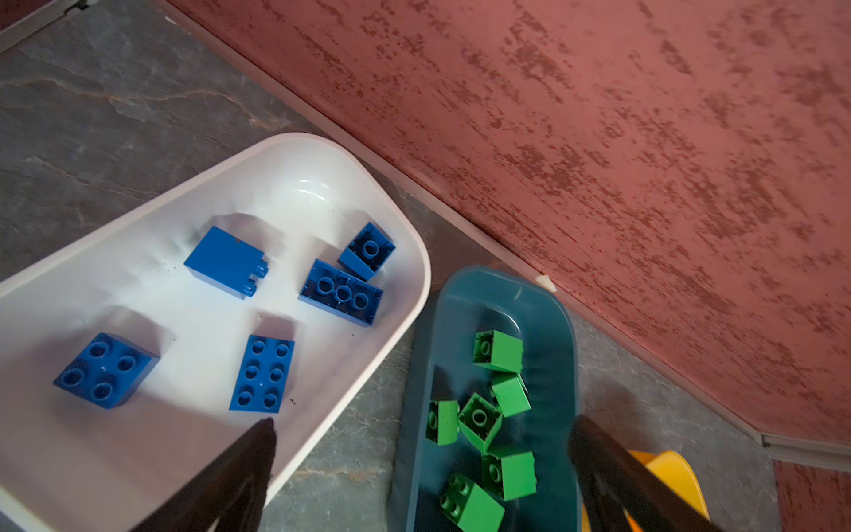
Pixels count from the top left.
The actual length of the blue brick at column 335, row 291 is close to 6 cm.
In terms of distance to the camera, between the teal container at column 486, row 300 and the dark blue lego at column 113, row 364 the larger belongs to the teal container.
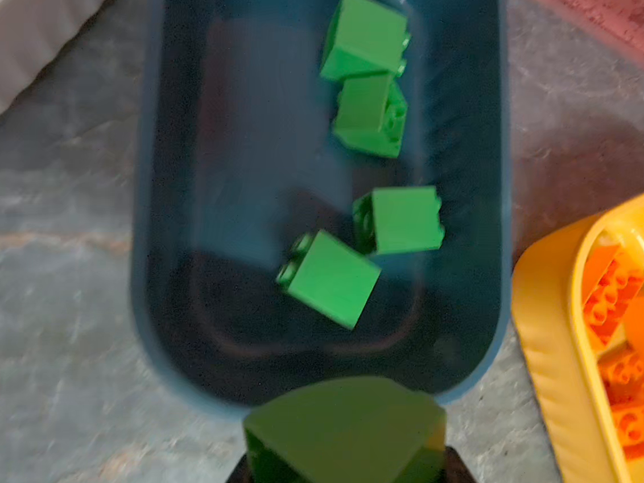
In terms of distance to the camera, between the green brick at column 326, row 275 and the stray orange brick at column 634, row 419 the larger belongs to the stray orange brick.
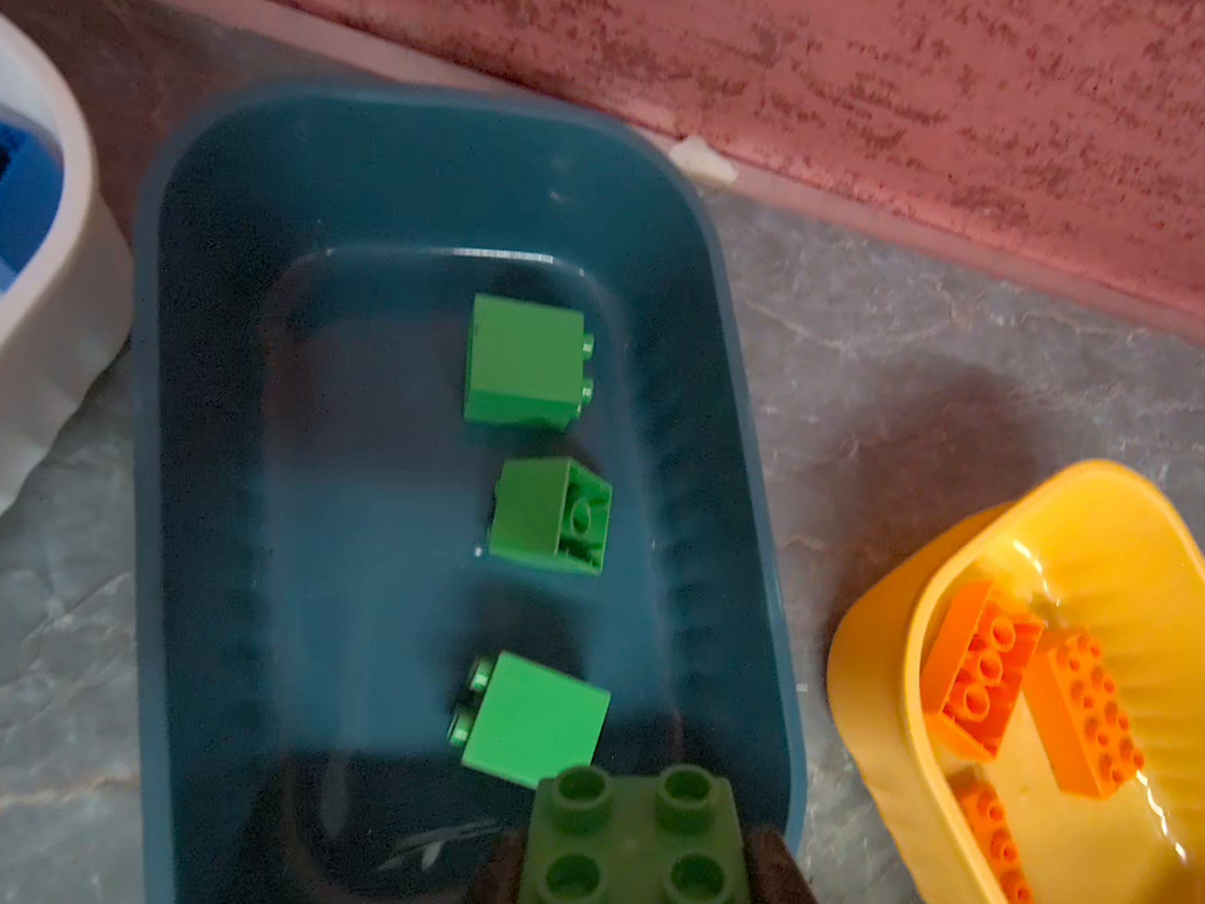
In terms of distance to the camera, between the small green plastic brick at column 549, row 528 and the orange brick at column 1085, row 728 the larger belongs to the orange brick.
